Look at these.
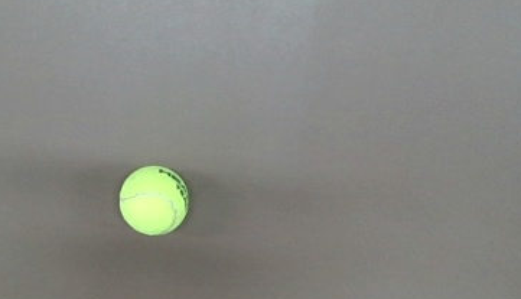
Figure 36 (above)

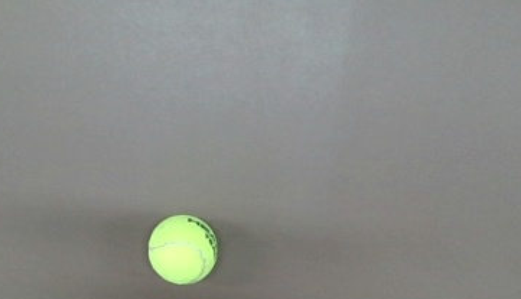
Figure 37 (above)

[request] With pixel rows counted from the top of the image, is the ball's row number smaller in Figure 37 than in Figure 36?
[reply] no
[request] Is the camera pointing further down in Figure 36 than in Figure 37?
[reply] yes
